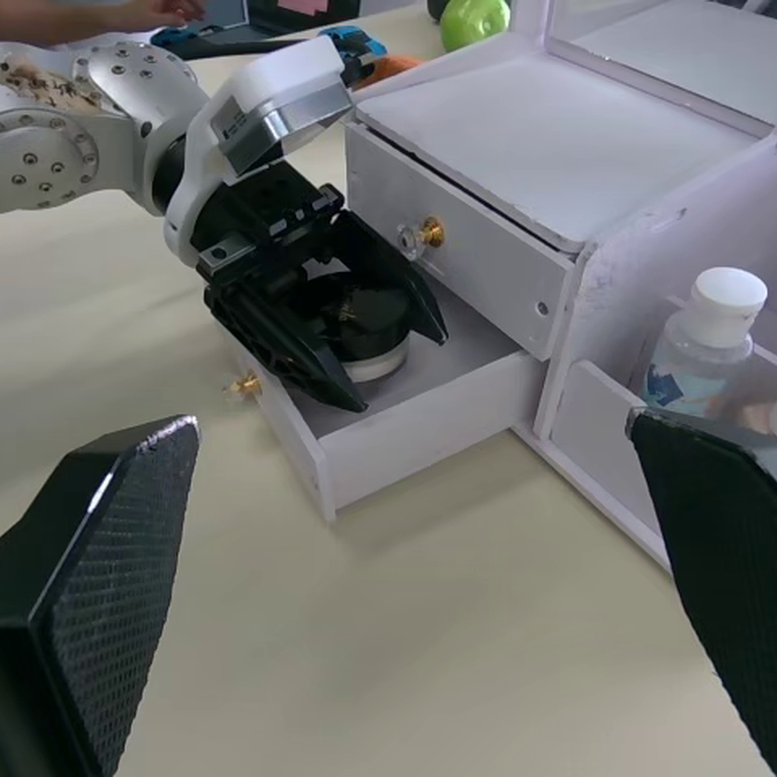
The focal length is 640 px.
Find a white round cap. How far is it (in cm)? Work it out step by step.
Location: (729, 295)
Edge pixels: (704, 343), (740, 271)
Span in the image = √((740 − 704)² + (343 − 271)²) = 80 px
Physical span ≈ 2.8 cm
Depth = focal length × physical span / span in the image = 640 × 2.8 / 80 = 22.4 cm
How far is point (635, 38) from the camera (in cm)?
33.0
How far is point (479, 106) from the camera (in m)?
0.311
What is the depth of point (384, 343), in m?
0.280
